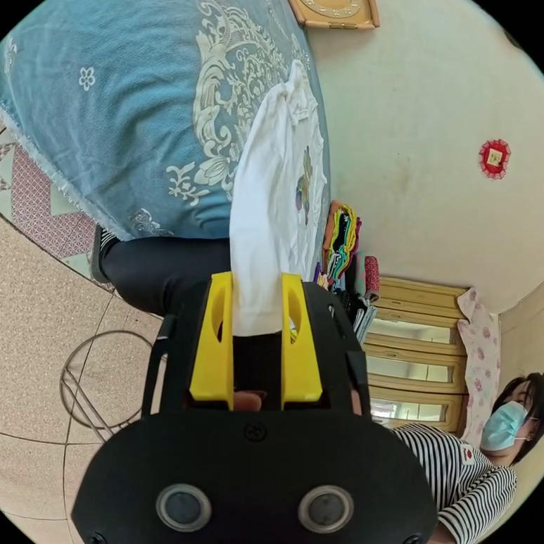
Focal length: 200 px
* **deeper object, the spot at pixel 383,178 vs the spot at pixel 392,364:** the spot at pixel 392,364
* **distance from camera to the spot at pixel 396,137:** 3.5 ft
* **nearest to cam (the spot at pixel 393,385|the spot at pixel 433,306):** the spot at pixel 393,385
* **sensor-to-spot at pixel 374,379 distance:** 6.1 ft
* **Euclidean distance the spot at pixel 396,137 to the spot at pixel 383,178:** 1.2 ft
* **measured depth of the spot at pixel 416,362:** 6.1 ft
